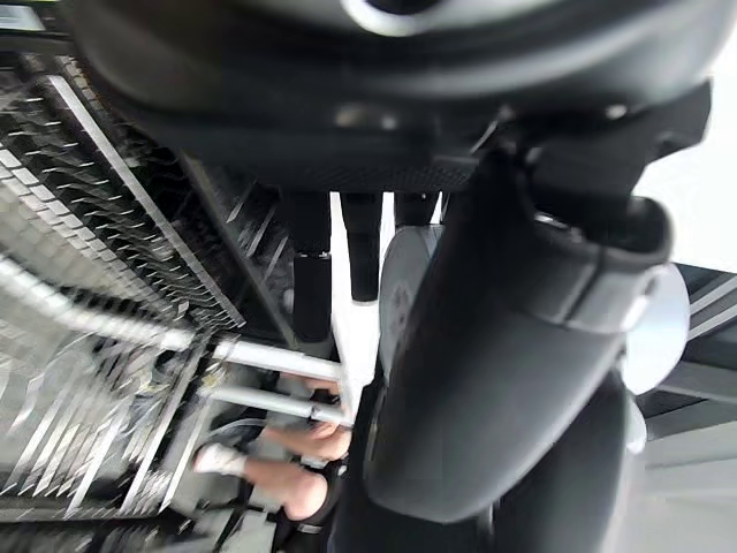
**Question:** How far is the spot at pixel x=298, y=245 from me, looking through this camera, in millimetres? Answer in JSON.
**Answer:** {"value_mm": 143}

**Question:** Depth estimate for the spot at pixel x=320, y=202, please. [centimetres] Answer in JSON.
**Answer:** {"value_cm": 13}

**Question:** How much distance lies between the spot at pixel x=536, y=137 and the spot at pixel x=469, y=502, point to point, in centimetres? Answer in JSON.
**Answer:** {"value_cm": 7}

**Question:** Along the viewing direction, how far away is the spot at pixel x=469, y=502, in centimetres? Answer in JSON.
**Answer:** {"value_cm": 7}

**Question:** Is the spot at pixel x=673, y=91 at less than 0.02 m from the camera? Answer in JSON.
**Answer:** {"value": false}

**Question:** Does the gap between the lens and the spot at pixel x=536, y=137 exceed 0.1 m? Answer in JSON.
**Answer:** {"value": false}

